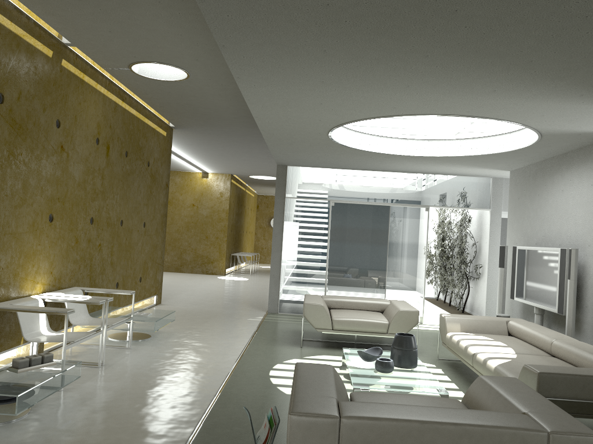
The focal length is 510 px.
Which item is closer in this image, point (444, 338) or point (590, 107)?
point (590, 107)

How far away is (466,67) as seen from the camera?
3.68 m

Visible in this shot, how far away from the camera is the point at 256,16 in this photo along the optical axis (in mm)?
3032

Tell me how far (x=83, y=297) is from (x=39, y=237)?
29.6 inches

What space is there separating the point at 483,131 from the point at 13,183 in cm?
561

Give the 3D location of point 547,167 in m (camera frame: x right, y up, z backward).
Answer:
(3.46, 0.75, -7.07)

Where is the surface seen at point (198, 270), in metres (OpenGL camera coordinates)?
(-3.15, -1.58, -16.55)

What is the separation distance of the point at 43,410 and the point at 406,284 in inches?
261

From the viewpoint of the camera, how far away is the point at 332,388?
9.44ft

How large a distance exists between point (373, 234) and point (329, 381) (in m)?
6.40

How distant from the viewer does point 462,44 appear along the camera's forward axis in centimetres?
327

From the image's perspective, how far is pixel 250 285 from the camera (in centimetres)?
1386

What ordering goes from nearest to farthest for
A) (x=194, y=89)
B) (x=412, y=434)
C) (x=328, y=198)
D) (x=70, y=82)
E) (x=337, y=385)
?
(x=412, y=434) < (x=337, y=385) < (x=70, y=82) < (x=194, y=89) < (x=328, y=198)

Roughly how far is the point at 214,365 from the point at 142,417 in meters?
1.62

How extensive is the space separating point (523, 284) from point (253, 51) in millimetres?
5313

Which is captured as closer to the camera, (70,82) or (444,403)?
(444,403)

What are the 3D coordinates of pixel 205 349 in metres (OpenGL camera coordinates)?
(-1.08, -1.52, -6.13)

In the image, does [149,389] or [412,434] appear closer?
[412,434]

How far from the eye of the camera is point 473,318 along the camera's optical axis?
6.12m

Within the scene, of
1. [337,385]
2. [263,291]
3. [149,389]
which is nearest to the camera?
[337,385]

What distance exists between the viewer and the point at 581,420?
438 centimetres

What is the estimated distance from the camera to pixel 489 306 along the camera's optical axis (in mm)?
9196

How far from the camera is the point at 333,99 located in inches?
187
